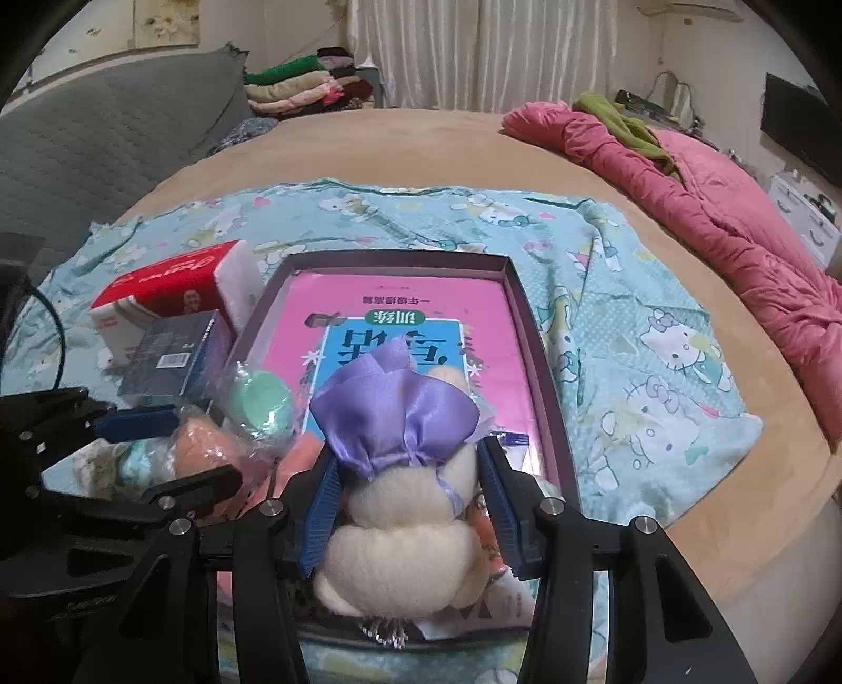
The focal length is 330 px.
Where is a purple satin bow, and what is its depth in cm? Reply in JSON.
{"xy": [395, 416], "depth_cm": 10.3}
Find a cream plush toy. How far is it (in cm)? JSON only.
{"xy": [400, 521], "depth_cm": 9.4}
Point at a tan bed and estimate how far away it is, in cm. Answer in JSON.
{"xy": [421, 142], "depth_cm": 75.0}
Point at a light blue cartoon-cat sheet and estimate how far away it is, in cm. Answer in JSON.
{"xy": [632, 327], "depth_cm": 27.9}
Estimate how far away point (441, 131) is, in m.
0.883
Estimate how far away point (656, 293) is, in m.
0.309
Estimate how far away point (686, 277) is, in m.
0.367
